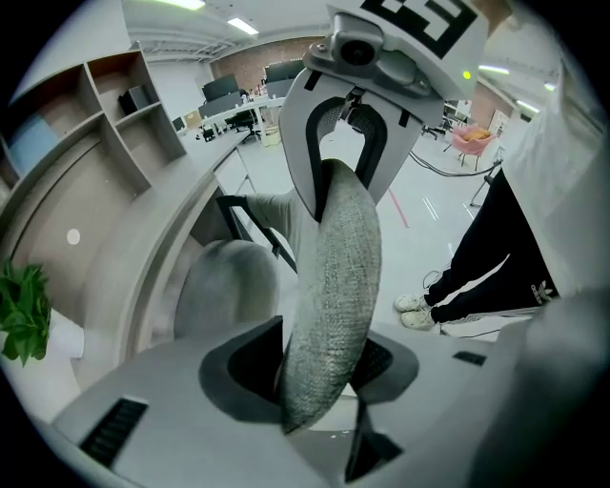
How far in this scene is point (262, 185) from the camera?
1.49 m

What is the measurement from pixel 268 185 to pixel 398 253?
140.9 centimetres

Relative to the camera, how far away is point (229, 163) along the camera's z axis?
462 mm

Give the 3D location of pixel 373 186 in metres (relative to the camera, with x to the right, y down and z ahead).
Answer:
(0.051, -0.044, 0.095)

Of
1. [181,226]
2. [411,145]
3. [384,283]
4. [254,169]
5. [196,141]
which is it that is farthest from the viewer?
[196,141]

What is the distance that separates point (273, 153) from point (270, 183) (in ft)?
2.73

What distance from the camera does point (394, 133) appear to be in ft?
0.25

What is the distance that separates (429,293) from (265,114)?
3021 mm

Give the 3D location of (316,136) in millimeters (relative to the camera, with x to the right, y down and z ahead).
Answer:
(9, -75, 85)

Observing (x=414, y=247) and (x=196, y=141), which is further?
(x=196, y=141)

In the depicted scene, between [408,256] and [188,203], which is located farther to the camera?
[408,256]

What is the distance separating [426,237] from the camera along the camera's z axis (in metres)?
0.94

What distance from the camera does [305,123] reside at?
77mm

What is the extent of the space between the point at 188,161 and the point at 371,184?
0.67 m

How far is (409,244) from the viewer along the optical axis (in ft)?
3.06

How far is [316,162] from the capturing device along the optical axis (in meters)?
0.09

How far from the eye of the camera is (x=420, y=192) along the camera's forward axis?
48.59 inches

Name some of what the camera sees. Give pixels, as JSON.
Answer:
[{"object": "backrest", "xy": [334, 277]}]
